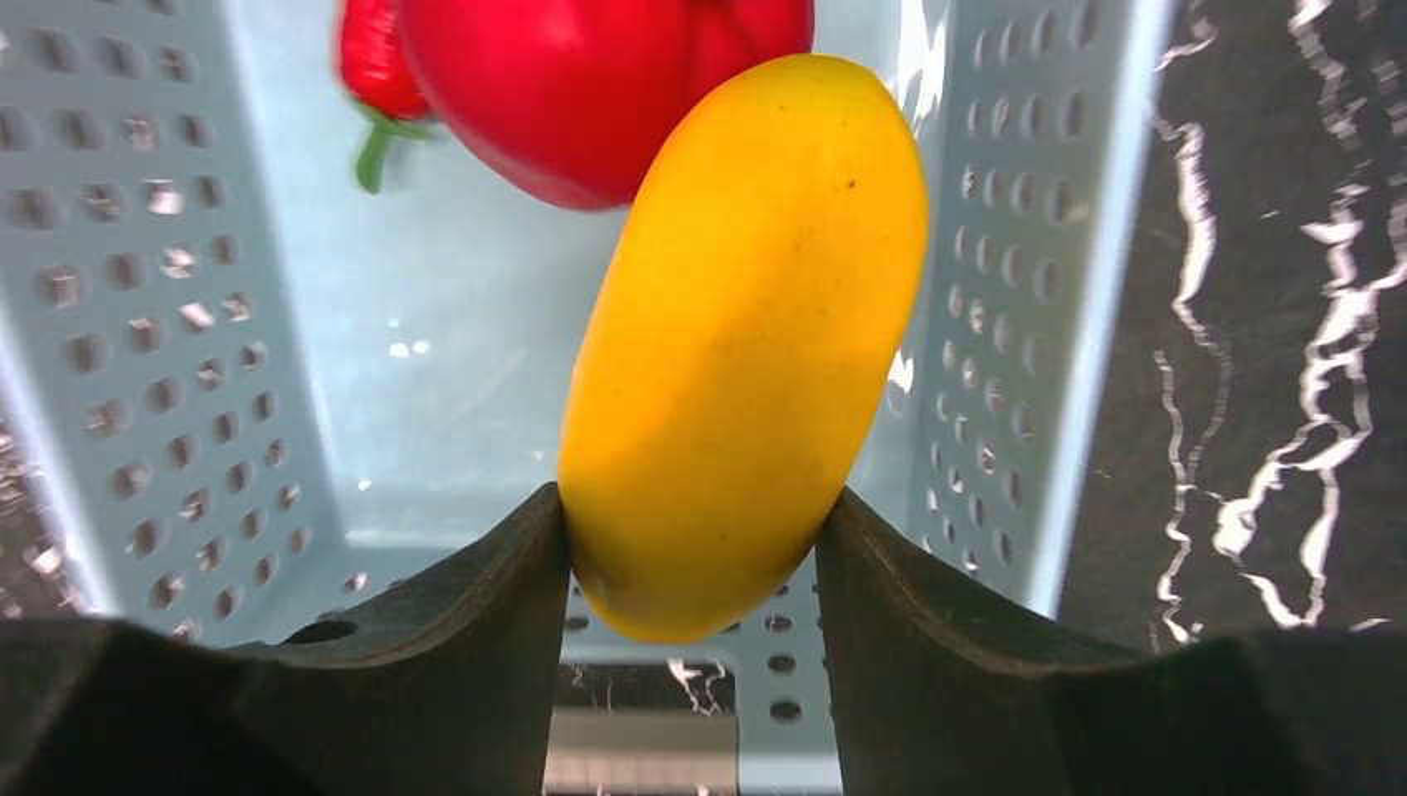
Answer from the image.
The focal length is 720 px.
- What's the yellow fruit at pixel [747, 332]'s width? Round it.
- 5 centimetres.
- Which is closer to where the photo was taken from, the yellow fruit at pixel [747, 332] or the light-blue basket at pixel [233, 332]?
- The yellow fruit.
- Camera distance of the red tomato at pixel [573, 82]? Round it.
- 13 centimetres.
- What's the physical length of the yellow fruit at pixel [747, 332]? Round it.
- 11 centimetres.
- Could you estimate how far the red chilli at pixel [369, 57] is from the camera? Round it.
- 16 centimetres.
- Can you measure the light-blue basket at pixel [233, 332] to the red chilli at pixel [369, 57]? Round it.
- 8 centimetres.
